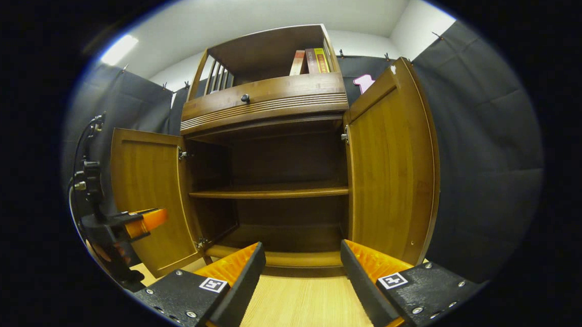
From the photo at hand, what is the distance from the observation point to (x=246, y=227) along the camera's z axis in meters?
0.84

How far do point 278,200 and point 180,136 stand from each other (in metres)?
0.60

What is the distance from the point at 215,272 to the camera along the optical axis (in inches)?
3.25

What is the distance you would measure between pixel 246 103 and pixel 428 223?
52.1cm

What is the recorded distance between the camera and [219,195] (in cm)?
48.8

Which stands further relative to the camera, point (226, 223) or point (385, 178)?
point (226, 223)

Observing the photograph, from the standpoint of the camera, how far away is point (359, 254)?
10.9 cm

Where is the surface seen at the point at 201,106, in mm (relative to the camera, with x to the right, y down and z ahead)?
(-322, -233, 483)

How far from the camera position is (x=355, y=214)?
368mm

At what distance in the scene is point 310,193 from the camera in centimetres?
45.0

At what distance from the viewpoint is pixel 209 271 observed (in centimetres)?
8.2

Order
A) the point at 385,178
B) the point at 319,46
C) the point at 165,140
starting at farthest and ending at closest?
the point at 319,46 > the point at 165,140 > the point at 385,178

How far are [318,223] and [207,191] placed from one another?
591 mm

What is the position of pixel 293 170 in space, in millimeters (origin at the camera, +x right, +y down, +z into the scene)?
(13, 39, 824)

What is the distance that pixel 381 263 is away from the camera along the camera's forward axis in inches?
3.28

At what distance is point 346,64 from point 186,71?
1624mm

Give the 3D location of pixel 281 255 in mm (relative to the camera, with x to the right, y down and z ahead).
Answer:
(-40, 395, 524)

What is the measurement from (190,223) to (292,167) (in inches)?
21.92

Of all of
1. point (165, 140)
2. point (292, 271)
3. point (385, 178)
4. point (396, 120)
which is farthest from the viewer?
point (292, 271)

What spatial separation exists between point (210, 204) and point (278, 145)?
0.47 m

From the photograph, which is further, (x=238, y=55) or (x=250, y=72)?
(x=250, y=72)

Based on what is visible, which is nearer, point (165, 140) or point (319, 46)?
point (165, 140)

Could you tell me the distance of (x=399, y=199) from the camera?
6.89 inches
